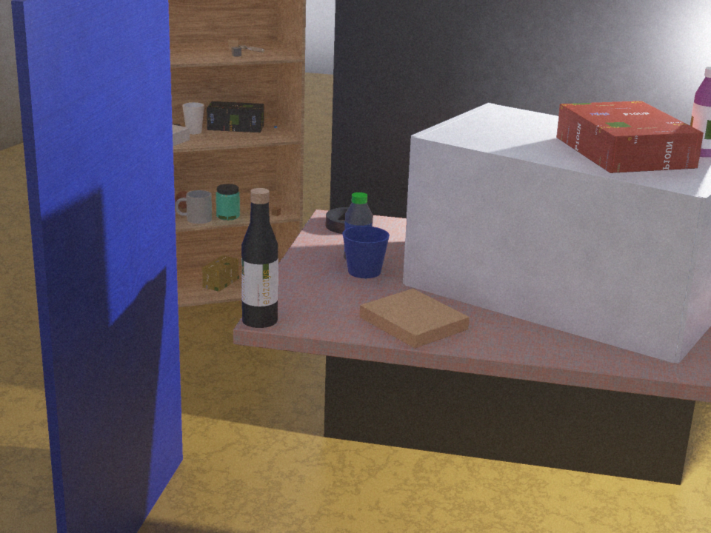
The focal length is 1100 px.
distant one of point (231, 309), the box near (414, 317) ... Point (231, 309).
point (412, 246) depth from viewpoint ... 1.98 meters.
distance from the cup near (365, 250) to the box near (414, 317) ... 0.22 meters.
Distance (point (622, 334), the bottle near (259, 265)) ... 0.60 meters.
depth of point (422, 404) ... 2.73 meters.
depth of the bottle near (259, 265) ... 1.79 meters.
